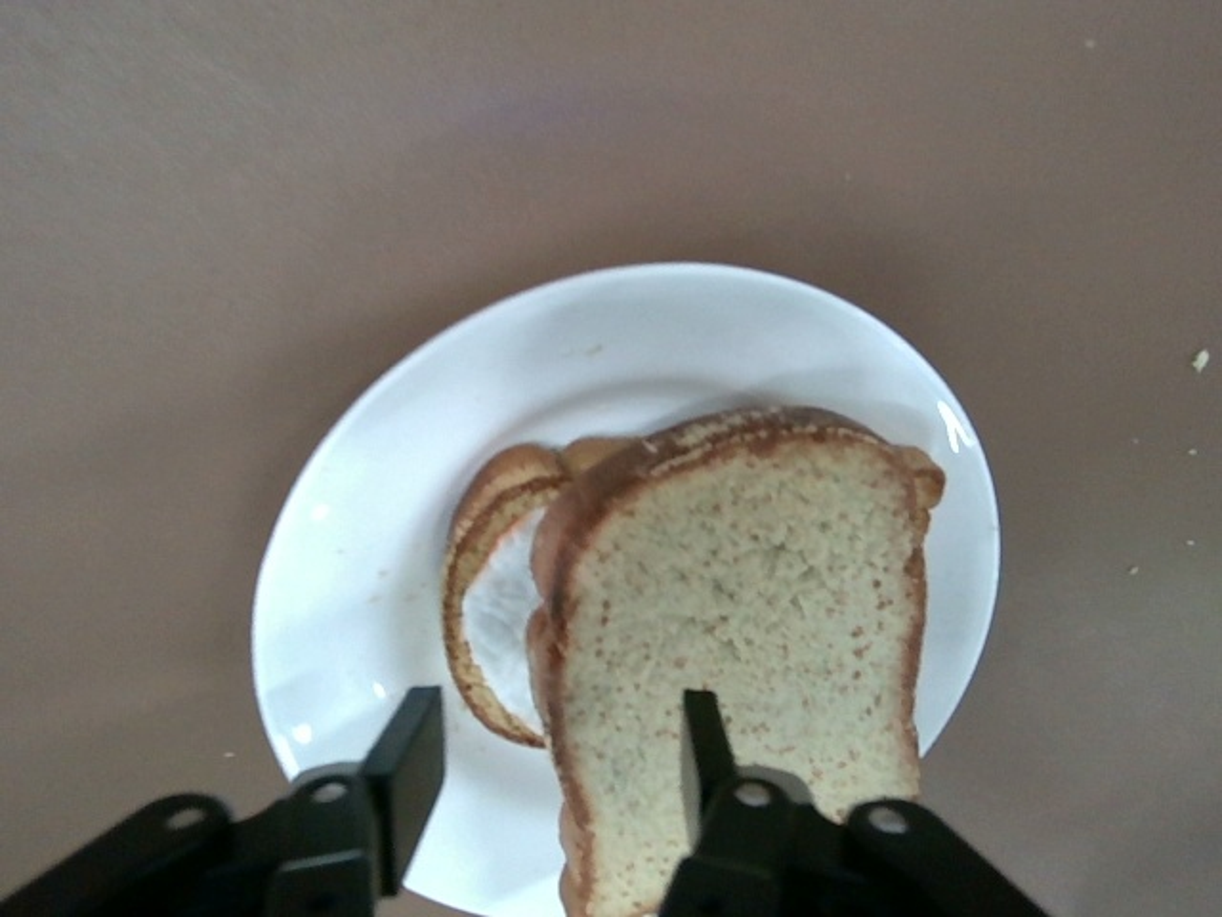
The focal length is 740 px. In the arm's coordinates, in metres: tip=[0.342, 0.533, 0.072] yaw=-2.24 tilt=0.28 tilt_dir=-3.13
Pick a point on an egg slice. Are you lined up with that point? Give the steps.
Egg slice: pixel (501, 574)
Spot straight below the gripper: (558, 689)
Offset right in the image ≈ -0.011 m
Offset up in the image ≈ 0.017 m
Image right, in the arm's axes = (cos(yaw), sin(yaw)) = (cos(-2.24), sin(-2.24)) = (-0.620, -0.784)
Image up, in the arm's axes = (-sin(yaw), cos(yaw)) = (0.784, -0.620)
Move = offset right × image right + offset up × image up = -0.011 × (-0.620, -0.784) + 0.017 × (0.784, -0.620) = (0.020, -0.002) m
Target = tip + move = (0.342, 0.533) + (0.020, -0.002) = (0.362, 0.531) m
Length of the move = √(0.020² + (-0.002)²) = 0.02010 m
Lined up (within 0.02 m)? 0.02010 ≥ 0.02, so no
